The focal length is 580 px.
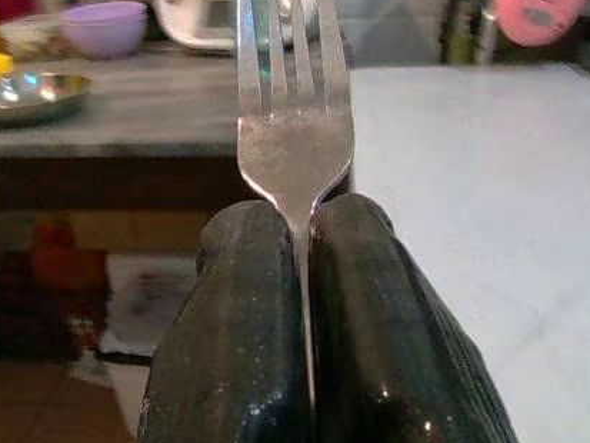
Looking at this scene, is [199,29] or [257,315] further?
[199,29]

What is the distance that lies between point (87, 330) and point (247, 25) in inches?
51.21

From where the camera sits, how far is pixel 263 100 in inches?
4.86

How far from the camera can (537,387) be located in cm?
26.5

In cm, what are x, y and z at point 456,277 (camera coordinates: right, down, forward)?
(9.5, 3.3, 34.7)

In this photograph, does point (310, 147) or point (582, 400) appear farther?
point (582, 400)

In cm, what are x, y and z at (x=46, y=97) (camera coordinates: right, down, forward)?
(-32.4, -16.2, 73.2)

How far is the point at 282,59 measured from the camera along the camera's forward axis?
0.422 feet

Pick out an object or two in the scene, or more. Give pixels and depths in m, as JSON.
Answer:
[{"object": "fork", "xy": [293, 107], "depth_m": 0.121}]

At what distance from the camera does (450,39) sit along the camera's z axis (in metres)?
1.057

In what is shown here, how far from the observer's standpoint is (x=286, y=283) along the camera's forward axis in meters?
0.070

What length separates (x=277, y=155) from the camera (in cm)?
11.3

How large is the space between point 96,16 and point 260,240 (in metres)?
1.036

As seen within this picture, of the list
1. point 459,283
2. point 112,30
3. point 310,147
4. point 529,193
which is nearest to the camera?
point 310,147

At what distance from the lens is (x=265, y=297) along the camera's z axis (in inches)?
2.62

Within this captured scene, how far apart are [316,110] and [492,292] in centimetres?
24.6

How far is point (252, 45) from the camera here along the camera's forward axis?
5.37 inches

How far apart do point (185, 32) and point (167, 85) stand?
179 mm
